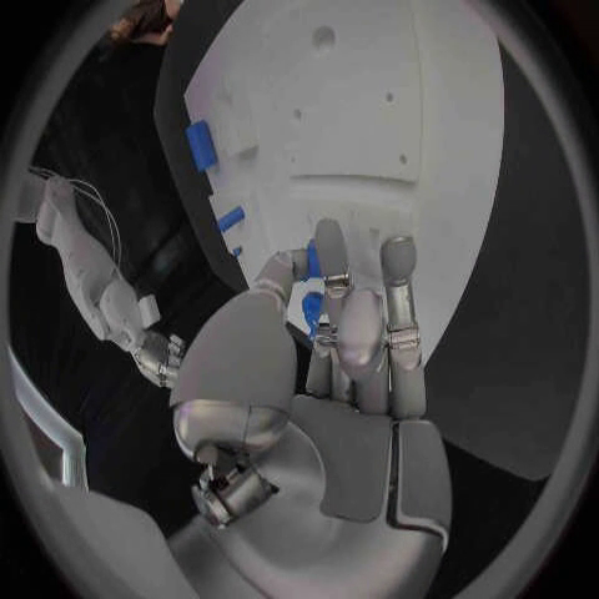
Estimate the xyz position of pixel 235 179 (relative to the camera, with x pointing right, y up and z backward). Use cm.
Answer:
(-8.7, 12.4, -19.1)

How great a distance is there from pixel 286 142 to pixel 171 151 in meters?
0.450

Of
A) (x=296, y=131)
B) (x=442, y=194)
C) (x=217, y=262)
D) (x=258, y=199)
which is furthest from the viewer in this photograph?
(x=217, y=262)

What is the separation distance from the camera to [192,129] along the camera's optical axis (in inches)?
6.18

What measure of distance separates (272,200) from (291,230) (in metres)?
0.033

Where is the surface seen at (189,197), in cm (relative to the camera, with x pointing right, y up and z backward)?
(-31.0, 22.1, -37.5)

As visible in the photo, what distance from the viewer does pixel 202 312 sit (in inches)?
42.43

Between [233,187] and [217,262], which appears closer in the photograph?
[233,187]

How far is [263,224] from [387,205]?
0.146 metres

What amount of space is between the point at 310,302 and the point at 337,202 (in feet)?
0.381

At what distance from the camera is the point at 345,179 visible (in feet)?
0.351

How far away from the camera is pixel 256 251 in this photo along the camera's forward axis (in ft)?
0.809

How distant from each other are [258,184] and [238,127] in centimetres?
5.5

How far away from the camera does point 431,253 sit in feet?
0.315

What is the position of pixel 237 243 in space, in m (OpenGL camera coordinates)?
(-0.111, 0.075, -0.275)

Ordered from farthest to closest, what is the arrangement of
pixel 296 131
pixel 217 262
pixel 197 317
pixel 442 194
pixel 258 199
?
pixel 197 317, pixel 217 262, pixel 258 199, pixel 296 131, pixel 442 194

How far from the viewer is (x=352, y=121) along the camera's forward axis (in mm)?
81

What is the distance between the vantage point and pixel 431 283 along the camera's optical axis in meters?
0.106

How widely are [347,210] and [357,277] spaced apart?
50mm

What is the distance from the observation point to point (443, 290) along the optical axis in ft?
0.334

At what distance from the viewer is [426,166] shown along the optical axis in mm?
71

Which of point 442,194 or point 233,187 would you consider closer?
point 442,194

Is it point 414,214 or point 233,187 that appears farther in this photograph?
point 233,187
